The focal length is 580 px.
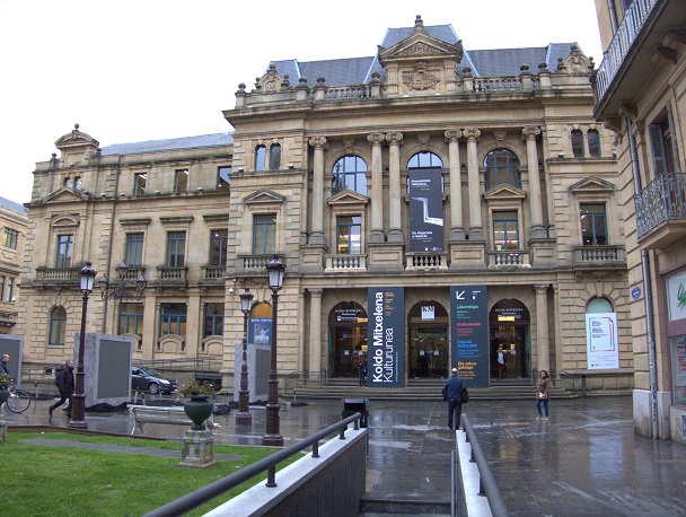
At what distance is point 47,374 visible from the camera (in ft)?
128

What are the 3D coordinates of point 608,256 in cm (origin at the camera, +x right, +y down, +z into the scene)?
(1390, -9, 3059)

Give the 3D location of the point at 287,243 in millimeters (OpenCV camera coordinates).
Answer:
(-3175, -866, 33250)

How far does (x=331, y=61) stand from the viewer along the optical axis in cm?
4031

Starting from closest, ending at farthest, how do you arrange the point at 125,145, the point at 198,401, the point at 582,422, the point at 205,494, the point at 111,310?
the point at 205,494, the point at 198,401, the point at 582,422, the point at 111,310, the point at 125,145

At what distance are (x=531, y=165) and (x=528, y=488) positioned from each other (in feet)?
84.6

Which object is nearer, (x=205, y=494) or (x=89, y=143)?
(x=205, y=494)

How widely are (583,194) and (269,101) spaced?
18.8 m

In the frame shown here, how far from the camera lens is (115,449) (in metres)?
12.2

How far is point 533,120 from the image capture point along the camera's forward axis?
32.9 metres

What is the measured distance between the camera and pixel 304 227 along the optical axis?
111 ft

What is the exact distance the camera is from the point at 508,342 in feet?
106

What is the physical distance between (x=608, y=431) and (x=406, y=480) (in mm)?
8615

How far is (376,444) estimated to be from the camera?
14.8 m

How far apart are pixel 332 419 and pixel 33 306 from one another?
30.0 meters

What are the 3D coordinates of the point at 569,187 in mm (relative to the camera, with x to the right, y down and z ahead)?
(12242, -3816, 31656)

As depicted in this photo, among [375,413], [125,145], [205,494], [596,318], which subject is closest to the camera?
[205,494]

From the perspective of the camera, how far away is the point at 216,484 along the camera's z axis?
368 cm

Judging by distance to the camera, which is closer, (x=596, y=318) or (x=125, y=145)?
(x=596, y=318)

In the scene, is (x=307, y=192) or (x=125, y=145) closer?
(x=307, y=192)

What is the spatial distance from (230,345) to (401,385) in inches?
385

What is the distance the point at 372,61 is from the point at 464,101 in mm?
8912

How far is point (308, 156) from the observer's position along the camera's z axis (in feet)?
114
